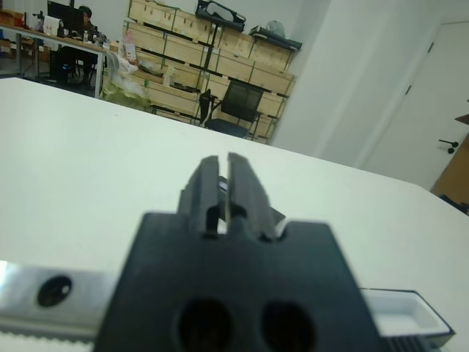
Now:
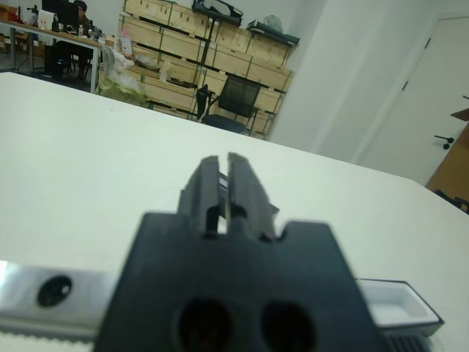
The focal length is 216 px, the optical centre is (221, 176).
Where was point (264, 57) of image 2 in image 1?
[266, 62]
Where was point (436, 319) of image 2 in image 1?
[447, 330]
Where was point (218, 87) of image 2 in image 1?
[220, 92]
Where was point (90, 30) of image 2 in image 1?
[95, 36]
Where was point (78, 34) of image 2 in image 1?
[83, 39]
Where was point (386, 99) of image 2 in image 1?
[389, 103]
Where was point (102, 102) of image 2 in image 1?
[105, 106]
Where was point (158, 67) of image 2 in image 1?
[162, 72]
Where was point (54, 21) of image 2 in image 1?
[60, 27]
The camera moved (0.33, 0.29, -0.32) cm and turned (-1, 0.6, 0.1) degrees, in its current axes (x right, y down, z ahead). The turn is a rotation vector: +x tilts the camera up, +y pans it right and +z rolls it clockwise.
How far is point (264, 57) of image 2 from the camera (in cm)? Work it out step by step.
Match in image 1: (266, 62)
Lens distortion: small
With the camera's turn undone = (266, 62) rotated by (1, -0.6, -0.1) degrees = (264, 57)
Shift in x = 264 − 264 = 0 px, too small to triangulate
Depth by eye ≈ 289.3 cm
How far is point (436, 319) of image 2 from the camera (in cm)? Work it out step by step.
Match in image 1: (447, 330)
Lens distortion: too large to triangulate
Depth by eye ≈ 18.7 cm
